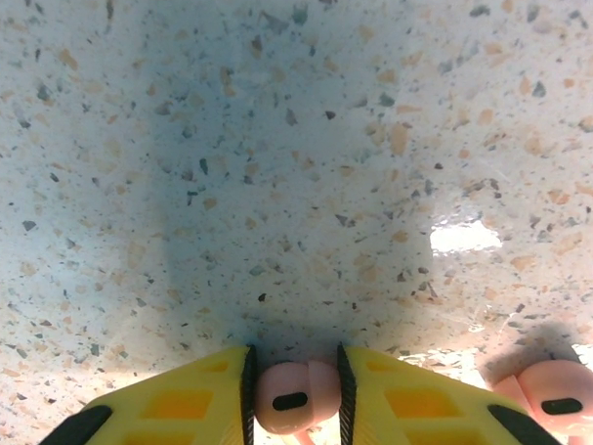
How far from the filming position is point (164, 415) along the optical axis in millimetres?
69

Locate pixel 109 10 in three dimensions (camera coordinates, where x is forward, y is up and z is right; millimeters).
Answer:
(63, 35, -31)

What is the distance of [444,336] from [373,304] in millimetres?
19

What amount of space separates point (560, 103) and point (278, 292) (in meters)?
0.064

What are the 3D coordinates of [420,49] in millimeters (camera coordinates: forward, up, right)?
(63, 29, 21)

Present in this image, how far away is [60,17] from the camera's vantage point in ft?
0.209

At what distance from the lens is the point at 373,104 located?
67 mm

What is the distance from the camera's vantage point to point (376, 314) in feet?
0.280

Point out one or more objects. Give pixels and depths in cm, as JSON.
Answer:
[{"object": "speckled table", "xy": [290, 132], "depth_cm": 7.0}]

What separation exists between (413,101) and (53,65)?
0.210 ft

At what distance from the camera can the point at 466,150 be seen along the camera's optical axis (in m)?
0.070

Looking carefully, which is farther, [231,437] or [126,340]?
[126,340]

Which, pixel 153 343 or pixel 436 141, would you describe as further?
pixel 153 343

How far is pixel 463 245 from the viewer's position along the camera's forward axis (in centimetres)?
7.8

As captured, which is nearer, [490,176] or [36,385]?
[490,176]

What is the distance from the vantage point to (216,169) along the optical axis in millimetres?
73

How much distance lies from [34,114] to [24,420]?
8.9cm

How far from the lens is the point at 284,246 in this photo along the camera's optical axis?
79 mm
